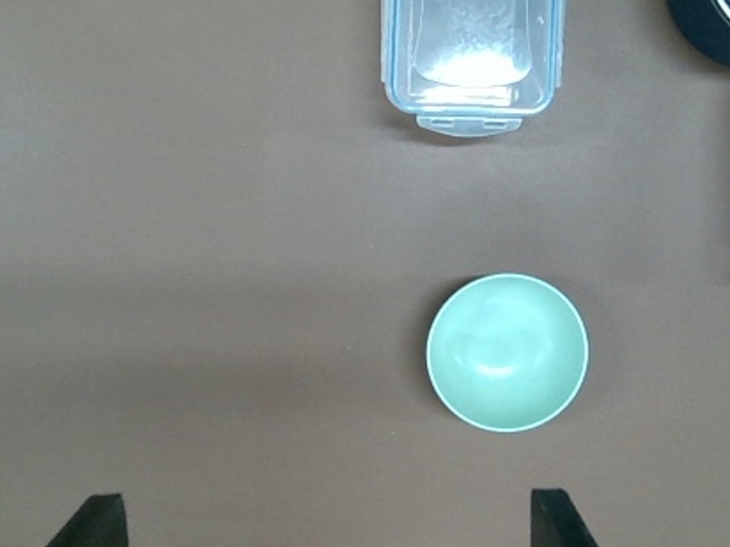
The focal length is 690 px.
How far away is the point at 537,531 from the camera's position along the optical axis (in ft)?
0.470

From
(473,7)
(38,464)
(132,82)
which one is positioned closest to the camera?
(473,7)

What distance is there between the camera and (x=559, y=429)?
629 millimetres

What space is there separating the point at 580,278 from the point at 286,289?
265 millimetres

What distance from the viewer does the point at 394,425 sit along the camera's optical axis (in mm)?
633

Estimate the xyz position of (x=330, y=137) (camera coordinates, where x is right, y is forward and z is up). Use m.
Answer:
(-0.031, 0.607, 0.121)

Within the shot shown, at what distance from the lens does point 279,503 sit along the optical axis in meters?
0.643

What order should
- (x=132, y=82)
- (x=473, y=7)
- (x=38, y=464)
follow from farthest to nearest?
(x=38, y=464)
(x=132, y=82)
(x=473, y=7)

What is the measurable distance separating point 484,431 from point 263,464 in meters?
0.207

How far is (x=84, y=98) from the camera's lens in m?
0.610

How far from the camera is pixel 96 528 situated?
0.135 m

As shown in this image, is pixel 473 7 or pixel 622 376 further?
pixel 622 376

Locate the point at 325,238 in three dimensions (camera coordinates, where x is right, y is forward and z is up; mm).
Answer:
(-36, 618, 32)

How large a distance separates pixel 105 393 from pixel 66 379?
39 mm

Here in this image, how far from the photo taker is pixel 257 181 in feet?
2.010

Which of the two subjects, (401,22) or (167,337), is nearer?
(401,22)

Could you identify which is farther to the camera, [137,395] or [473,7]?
[137,395]

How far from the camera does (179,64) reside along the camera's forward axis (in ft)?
1.980

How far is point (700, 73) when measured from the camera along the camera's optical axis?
58.9cm

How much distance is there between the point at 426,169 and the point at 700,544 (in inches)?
16.92

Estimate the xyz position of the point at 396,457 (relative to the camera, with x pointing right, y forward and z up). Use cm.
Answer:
(2.9, 63.5, -16.9)

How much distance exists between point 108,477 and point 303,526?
188 mm

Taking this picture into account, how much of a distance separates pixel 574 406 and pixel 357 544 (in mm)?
239
